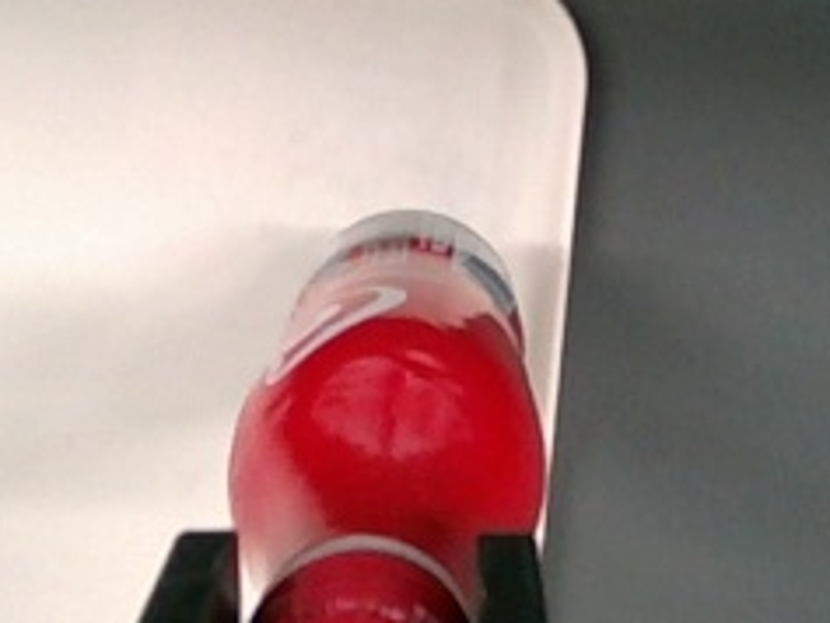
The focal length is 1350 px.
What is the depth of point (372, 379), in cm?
18.0
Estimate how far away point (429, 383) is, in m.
0.181
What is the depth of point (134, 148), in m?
0.390
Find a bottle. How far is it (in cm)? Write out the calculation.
Pixel: (386, 432)
Edge pixels: (236, 526), (530, 526)
Size in pixels = 530 - 236 = 294 px
Physical size ≈ 3.9 cm
Distance from the camera = focal length · physical size / size in pixels = 1350 · 3.9 / 294 = 17.9 cm
